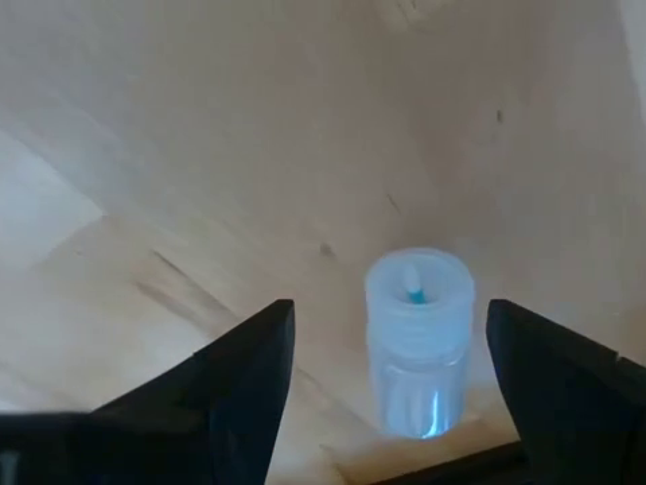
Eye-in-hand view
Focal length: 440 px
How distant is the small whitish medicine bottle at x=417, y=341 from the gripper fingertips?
34 millimetres

